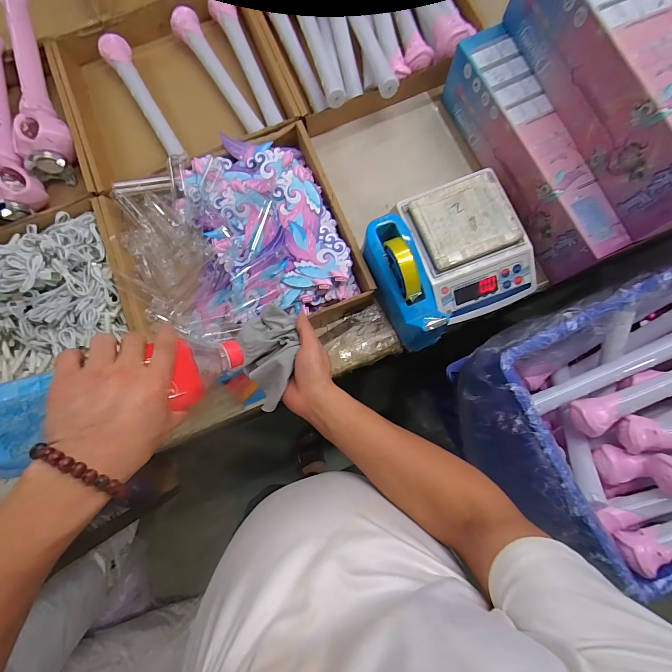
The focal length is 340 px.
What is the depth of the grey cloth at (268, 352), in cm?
42.8
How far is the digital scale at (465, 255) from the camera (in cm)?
56.7
